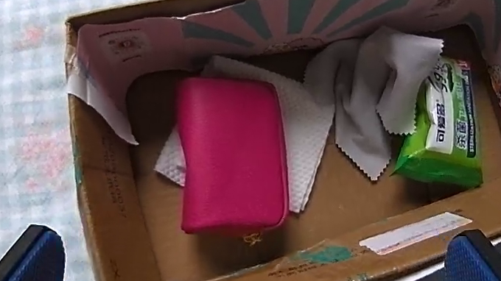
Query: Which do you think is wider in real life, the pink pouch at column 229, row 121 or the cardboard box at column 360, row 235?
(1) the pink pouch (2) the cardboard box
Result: 2
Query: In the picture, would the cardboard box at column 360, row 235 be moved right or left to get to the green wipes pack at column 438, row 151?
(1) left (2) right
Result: 2
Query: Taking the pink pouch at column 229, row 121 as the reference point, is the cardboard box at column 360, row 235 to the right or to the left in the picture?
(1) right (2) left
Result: 1
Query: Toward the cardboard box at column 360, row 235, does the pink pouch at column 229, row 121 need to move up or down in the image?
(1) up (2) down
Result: 2
